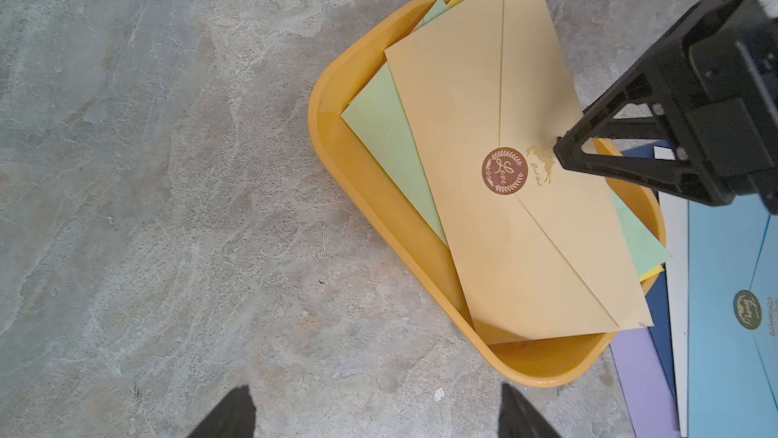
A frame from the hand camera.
Q1. Is the cream envelope at (480, 73) positioned less than 10 cm from the arm's fingertips? (Y/N)
A1. N.

Q2. Is the green seal at (747, 305) positioned less than 20 cm from the arm's fingertips? (Y/N)
A2. N.

